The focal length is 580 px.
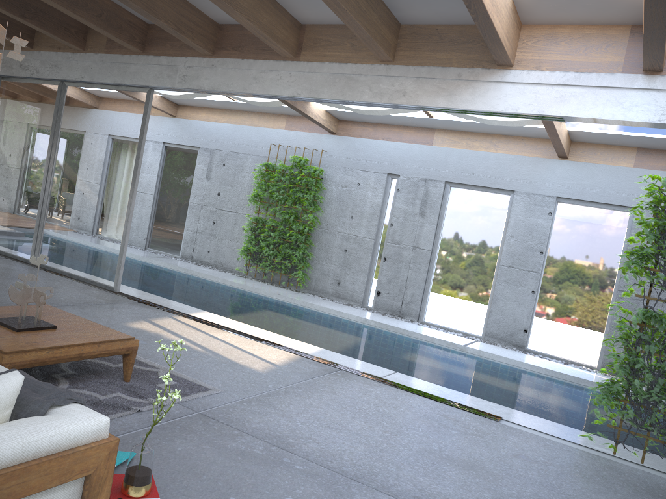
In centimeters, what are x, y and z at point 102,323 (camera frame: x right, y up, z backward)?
(-237, -76, -592)

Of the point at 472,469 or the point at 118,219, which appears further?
the point at 118,219

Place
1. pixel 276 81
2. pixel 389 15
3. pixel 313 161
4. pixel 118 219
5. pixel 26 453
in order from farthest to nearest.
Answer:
1. pixel 313 161
2. pixel 118 219
3. pixel 276 81
4. pixel 389 15
5. pixel 26 453

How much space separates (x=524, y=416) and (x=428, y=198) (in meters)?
5.13

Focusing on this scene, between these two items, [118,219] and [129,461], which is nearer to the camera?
[129,461]

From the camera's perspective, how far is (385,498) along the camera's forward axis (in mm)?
3267

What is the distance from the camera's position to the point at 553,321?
8.99m

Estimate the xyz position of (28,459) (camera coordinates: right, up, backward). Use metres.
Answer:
(-1.11, -0.77, -2.11)

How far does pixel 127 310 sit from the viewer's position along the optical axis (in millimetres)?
6727

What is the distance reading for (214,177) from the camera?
12.3 metres

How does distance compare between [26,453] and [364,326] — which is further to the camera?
[364,326]

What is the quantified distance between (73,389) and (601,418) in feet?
13.5

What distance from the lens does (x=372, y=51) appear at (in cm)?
556

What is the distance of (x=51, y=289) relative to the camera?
13.9ft

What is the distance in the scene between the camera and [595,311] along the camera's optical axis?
8.71m

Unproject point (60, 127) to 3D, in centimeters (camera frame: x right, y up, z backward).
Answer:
(-396, 177, -839)

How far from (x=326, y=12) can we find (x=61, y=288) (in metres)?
4.67

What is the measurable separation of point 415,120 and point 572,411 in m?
5.48

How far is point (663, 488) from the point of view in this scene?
4.25 m

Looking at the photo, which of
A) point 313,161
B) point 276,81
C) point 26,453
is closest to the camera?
point 26,453

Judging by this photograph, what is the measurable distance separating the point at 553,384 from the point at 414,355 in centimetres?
180

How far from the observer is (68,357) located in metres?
3.81

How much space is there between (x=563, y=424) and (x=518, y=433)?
1.04 m
